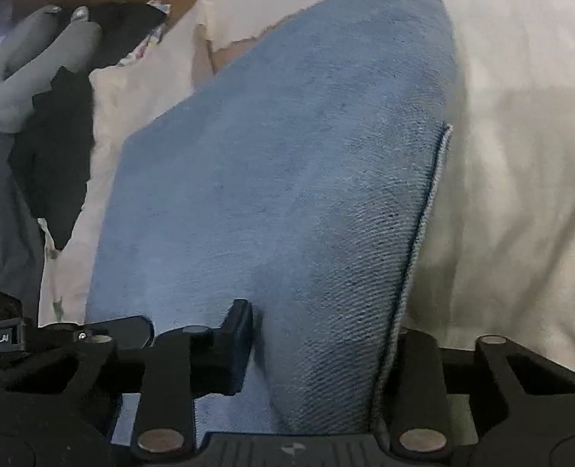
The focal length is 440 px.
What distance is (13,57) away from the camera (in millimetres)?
685

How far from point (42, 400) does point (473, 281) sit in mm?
157

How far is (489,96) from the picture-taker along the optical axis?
178 mm

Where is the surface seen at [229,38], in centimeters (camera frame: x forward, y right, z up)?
(37.3, -5.2, 17.4)

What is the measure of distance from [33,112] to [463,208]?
25.87 inches

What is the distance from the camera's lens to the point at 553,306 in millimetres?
141

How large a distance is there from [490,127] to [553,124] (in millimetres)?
30

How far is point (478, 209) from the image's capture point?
6.86 inches

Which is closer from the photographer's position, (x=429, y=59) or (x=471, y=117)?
(x=429, y=59)

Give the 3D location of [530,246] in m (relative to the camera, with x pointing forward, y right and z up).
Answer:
(0.153, 0.092, -0.006)

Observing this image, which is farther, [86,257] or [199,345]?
[86,257]

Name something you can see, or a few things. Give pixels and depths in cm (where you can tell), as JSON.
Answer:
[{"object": "grey stuffed toy", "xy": [31, 69], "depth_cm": 57.7}, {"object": "stitched hem", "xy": [427, 219]}]

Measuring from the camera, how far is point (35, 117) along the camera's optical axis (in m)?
0.595

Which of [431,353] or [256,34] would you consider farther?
[256,34]

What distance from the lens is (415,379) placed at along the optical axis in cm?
7.7

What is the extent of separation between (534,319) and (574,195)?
0.160 ft

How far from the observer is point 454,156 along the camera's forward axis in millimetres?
188

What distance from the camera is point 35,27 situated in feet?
2.256
